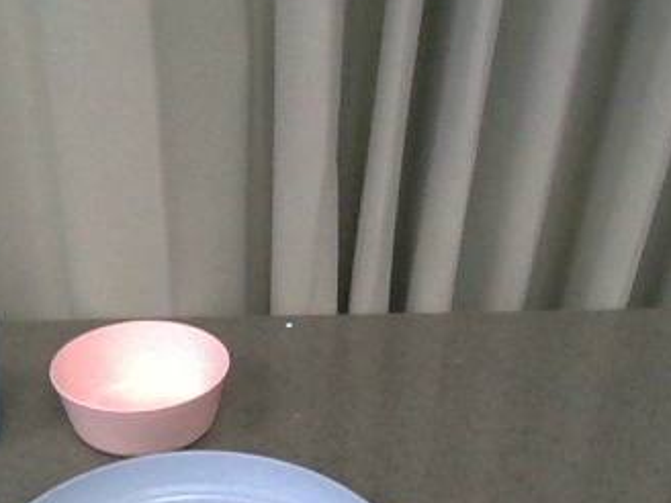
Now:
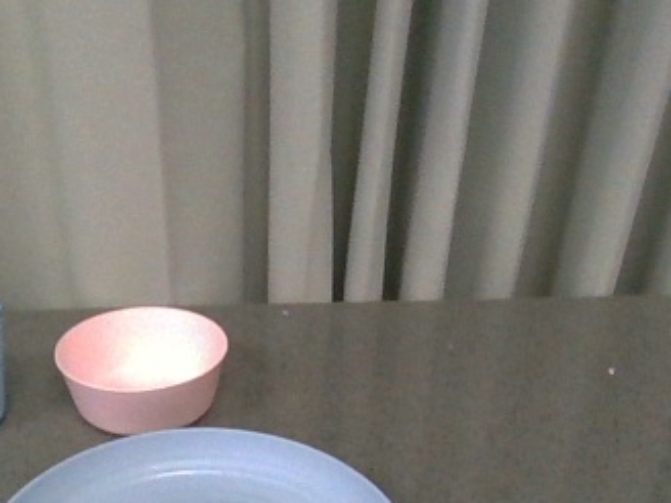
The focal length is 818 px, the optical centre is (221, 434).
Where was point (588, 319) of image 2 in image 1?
[600, 334]
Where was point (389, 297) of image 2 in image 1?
[396, 309]
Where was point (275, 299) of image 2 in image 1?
[278, 311]
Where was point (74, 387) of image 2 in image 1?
[69, 405]
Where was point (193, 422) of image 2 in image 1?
[193, 442]
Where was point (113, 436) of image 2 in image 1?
[110, 457]
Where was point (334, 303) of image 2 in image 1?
[339, 315]
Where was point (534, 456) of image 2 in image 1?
[548, 481]
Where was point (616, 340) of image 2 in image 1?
[630, 356]
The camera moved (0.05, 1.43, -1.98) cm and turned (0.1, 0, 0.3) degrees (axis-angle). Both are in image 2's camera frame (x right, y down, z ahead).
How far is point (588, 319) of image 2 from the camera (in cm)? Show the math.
Match in image 1: (600, 334)
Lens distortion: small
Without the rotation = (600, 334) rotated by (-0.1, 0, -0.3) degrees = (599, 333)
Disparity in y = 333 - 319 = 14 px
Pixels from centre = 333 - 434 = -101 px
Depth = (focal length · move down - pixels from centre · move ahead) / disparity = (818 · 1.43 - (-101) · (-1.98)) / 14 = (1169.74 - 199.98) / 14 = 969.76 / 14 = 69.3 cm
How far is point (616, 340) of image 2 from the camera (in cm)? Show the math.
Match in image 1: (630, 356)
Lens distortion: small
Without the rotation = (630, 356) rotated by (-0.1, 0, -0.3) degrees = (630, 355)
Disparity in y = 355 - 340 = 15 px
Pixels from centre = 355 - 434 = -79 px
Depth = (focal length · move down - pixels from centre · move ahead) / disparity = (818 · 1.43 - (-79) · (-1.98)) / 15 = (1169.74 - 156.42) / 15 = 1013.32 / 15 = 67.6 cm
